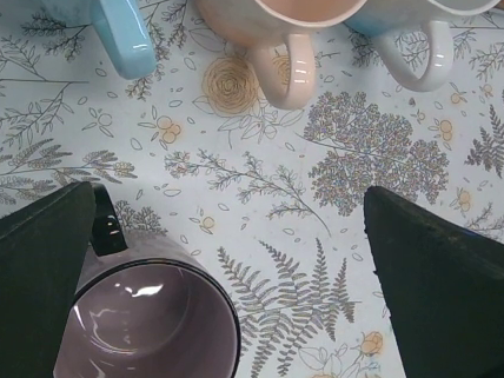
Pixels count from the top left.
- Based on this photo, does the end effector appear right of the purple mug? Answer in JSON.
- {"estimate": true}
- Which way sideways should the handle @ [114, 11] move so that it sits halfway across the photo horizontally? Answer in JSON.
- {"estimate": "right"}
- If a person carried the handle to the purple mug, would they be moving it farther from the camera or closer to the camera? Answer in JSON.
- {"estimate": "farther"}
